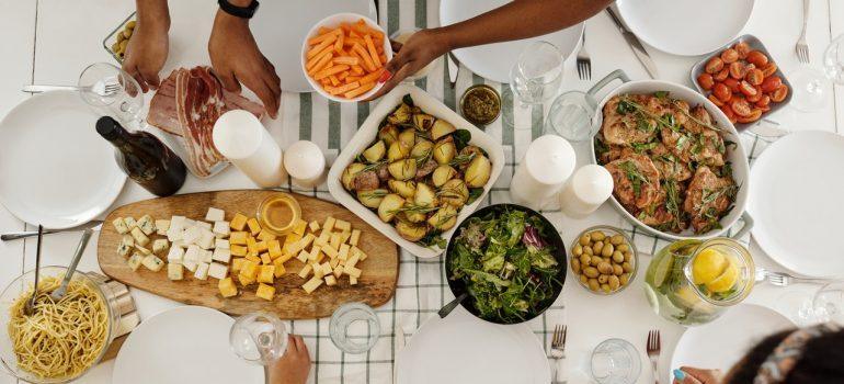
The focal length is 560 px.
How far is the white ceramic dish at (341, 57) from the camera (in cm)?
125.8
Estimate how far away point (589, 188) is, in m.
1.223
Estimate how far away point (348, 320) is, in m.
1.317
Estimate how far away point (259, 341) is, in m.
1.225
